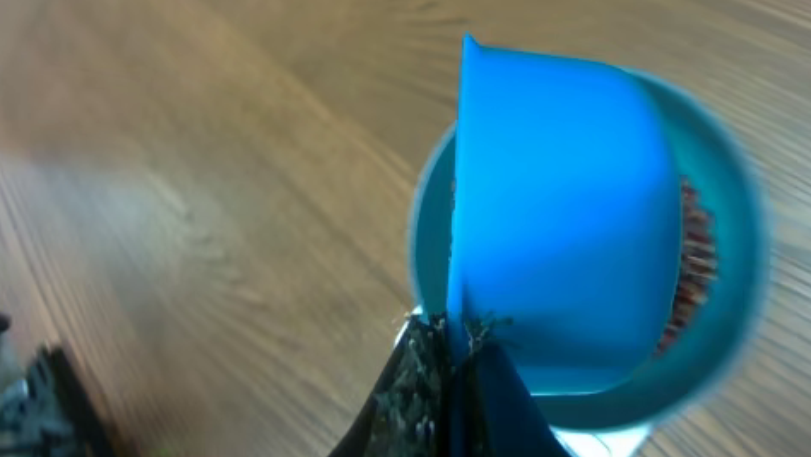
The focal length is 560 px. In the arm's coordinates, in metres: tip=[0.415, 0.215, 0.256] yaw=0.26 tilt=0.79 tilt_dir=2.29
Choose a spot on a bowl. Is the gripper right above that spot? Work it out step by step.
Bowl: pixel (683, 373)
Where the gripper would land: (649, 318)
Error right in the picture ~ 0.021 m
Error up in the picture ~ -0.022 m
Picture right, in the arm's axes = (cos(yaw), sin(yaw)) = (cos(0.26), sin(0.26)) = (0.966, 0.257)
Picture up, in the arm's axes = (-sin(yaw), cos(yaw)) = (-0.257, 0.966)
Move = error right * picture right + error up * picture up = 0.021 * (0.966, 0.257) + (-0.022) * (-0.257, 0.966) = (0.026, -0.016) m
Goal = tip + move = (0.415, 0.215) + (0.026, -0.016) = (0.441, 0.199) m
Length of the move = sqrt(0.026**2 + (-0.016)**2) = 0.031 m
Lined up (within 0.02 m)? 0.031 >= 0.02, so no
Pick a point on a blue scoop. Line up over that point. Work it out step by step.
Blue scoop: pixel (565, 249)
Where the gripper would land: (649, 318)
Error right in the picture ~ 0.016 m, ignoring height (the point only appears left of the landing spot because of the viewpoint)
Error up in the picture ~ 0.017 m
Picture right, in the arm's axes = (cos(yaw), sin(yaw)) = (cos(0.26), sin(0.26)) = (0.966, 0.257)
Picture up, in the arm's axes = (-sin(yaw), cos(yaw)) = (-0.257, 0.966)
Move = error right * picture right + error up * picture up = 0.016 * (0.966, 0.257) + 0.017 * (-0.257, 0.966) = (0.011, 0.021) m
Goal = tip + move = (0.415, 0.215) + (0.011, 0.021) = (0.426, 0.236) m
Length of the move = sqrt(0.011**2 + 0.021**2) = 0.024 m
Lined up before the move (within 0.02 m)? 0.024 >= 0.02, so no
